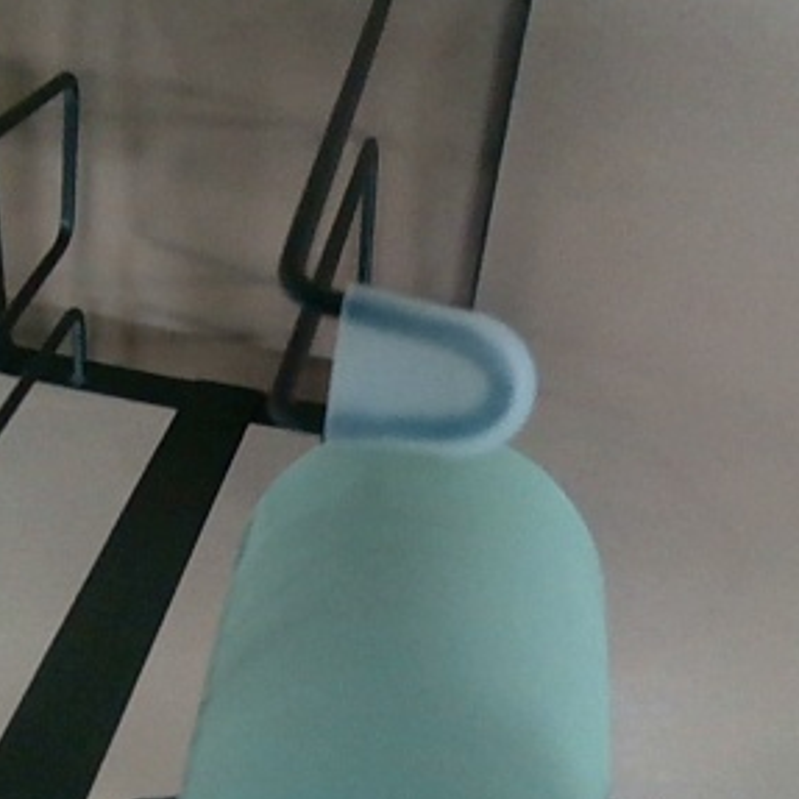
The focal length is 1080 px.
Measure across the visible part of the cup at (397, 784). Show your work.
Real size ~ 5.3 cm
Endpoints: (187, 781), (607, 787)
Size in pixels = sqrt((607 - 187)**2 + (787 - 781)**2) = 420 px
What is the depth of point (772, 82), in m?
0.250
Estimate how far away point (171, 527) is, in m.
0.260
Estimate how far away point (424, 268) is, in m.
0.284
